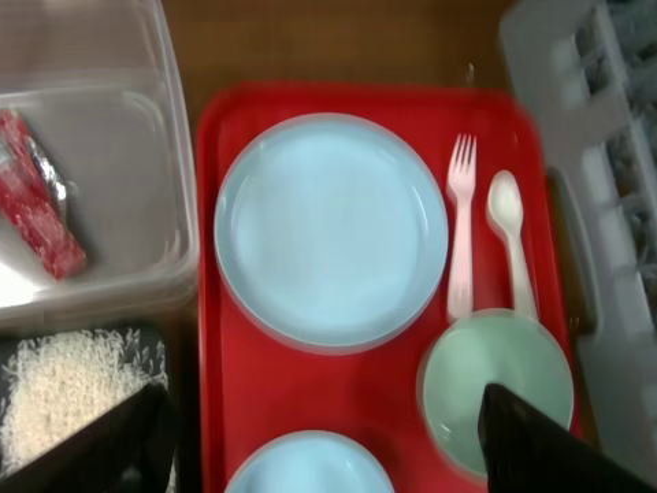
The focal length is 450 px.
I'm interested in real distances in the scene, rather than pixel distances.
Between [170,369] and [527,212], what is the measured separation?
33.0 cm

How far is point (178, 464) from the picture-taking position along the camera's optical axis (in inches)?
12.20

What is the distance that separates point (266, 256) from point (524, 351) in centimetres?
22.2

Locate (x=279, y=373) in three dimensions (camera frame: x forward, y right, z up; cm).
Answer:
(34.4, -3.8, -9.8)

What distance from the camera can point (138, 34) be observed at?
0.300m

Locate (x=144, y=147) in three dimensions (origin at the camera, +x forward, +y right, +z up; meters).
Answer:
(0.357, -0.148, 0.080)

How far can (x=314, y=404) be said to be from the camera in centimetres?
34.4

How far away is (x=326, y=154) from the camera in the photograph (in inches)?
14.96

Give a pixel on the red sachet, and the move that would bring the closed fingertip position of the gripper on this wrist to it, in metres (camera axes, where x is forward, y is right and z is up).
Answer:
[21, 192], offset (0.226, -0.223, 0.073)

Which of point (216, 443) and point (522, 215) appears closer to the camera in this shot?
point (216, 443)

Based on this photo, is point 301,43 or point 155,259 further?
point 301,43

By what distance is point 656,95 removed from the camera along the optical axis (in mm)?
370

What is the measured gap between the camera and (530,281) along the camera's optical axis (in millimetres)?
391

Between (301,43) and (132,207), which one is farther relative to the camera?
(301,43)

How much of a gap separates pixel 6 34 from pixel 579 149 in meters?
0.429

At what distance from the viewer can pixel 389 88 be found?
1.282ft

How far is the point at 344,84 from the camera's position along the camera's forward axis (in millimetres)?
383

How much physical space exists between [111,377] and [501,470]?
1.018 ft
